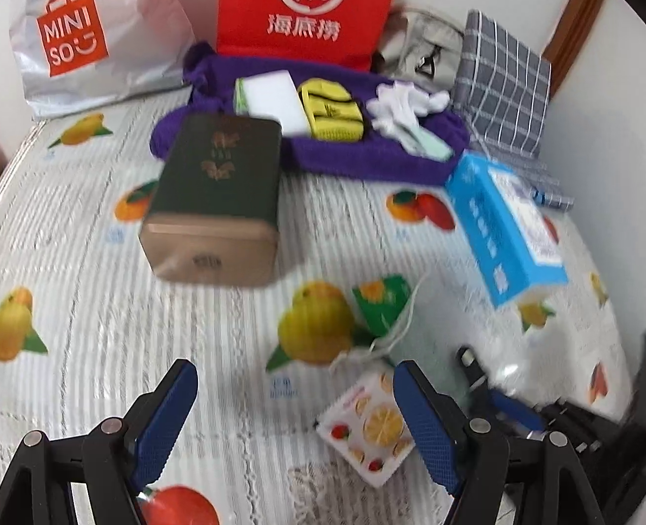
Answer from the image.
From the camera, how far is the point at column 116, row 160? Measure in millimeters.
237 millimeters

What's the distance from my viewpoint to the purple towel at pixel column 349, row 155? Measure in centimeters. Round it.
27 centimeters

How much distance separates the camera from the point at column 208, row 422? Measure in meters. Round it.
0.15 meters

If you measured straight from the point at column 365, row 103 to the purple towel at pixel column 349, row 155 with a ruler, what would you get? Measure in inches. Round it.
7 inches

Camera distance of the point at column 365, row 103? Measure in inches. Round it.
15 inches

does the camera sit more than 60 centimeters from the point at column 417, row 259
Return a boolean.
false

